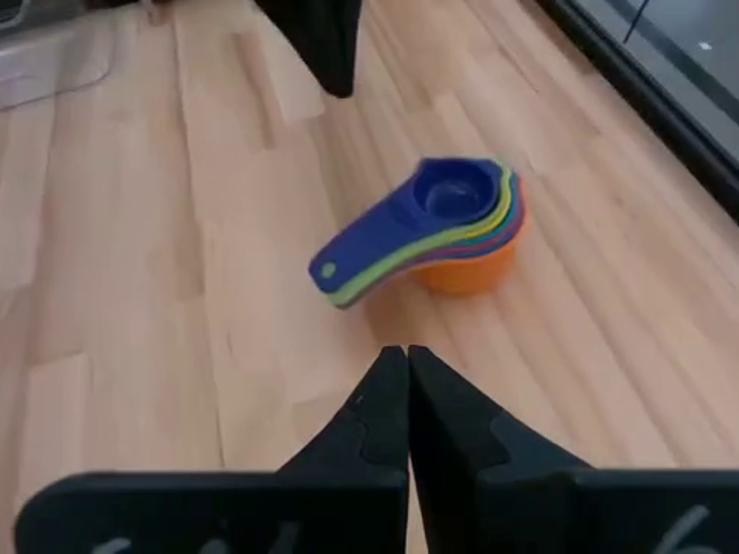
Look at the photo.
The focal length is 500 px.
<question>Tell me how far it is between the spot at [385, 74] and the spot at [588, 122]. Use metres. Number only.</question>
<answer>0.197</answer>
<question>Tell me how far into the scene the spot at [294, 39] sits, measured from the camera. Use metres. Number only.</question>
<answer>0.290</answer>
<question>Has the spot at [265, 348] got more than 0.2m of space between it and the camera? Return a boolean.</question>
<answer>true</answer>
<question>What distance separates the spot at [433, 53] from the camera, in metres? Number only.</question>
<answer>0.510</answer>
